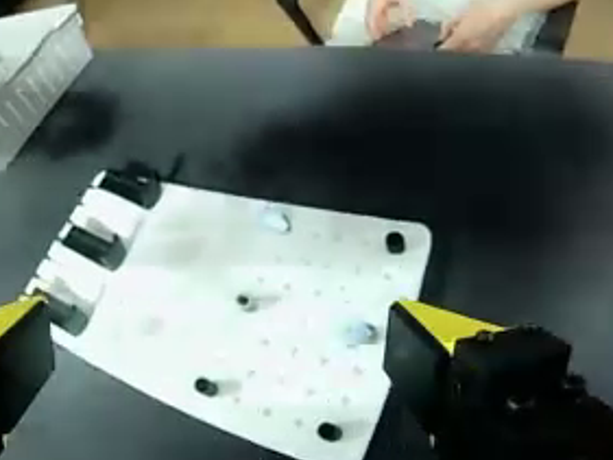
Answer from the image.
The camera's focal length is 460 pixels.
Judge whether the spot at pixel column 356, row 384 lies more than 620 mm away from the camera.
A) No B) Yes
A) No

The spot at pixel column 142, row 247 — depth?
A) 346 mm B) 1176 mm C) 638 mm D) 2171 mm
A) 346 mm

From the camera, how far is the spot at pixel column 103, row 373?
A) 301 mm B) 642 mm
A) 301 mm

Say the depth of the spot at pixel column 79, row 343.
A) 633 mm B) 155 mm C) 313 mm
C) 313 mm

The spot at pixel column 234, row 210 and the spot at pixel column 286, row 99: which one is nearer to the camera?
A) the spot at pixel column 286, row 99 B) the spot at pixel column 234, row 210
B) the spot at pixel column 234, row 210

